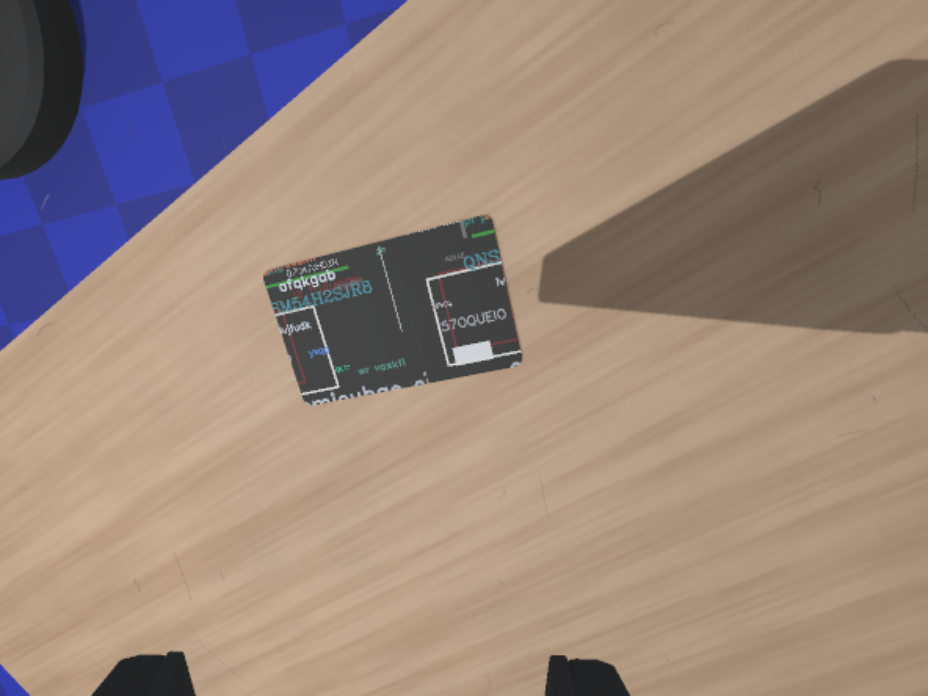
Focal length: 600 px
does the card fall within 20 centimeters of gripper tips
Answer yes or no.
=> Yes.
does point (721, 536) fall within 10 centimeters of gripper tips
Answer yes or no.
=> No.
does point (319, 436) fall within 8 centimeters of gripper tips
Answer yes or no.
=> No.
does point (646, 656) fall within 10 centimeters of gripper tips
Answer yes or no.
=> No.
